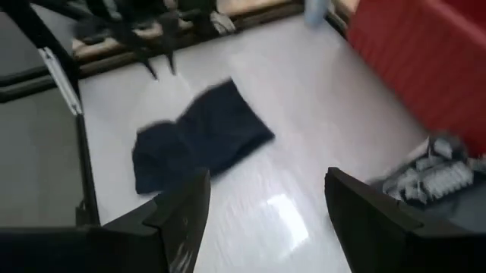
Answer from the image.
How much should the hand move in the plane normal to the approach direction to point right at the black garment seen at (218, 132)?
Left 7.1 centimetres, then down 12.4 centimetres
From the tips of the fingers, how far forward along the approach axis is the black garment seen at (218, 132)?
Roughly 41.6 centimetres
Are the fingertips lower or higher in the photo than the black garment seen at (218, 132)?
Lower
